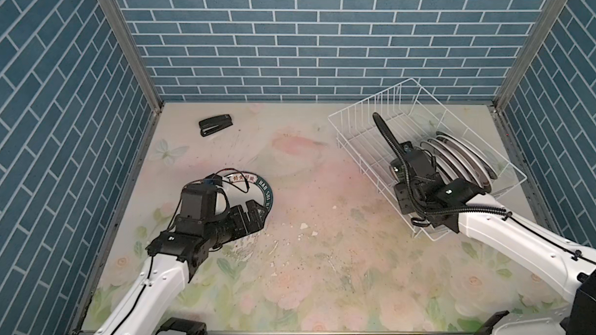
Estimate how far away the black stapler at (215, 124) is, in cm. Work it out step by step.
Opposite edges: (198, 130), (232, 118)
Real span ≈ 11.0 cm
Span in pixels = sqrt((232 - 198)^2 + (130 - 118)^2) = 36 px
Focal length ≈ 360 px
Distance = focal length * real span / span in pixels = 360 * 11.0 / 36 = 110.0 cm
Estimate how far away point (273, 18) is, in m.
1.027
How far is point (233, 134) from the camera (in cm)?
114.2
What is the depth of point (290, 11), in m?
1.003
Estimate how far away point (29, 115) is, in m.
0.710
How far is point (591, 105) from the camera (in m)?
0.865
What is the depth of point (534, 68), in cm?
110.2
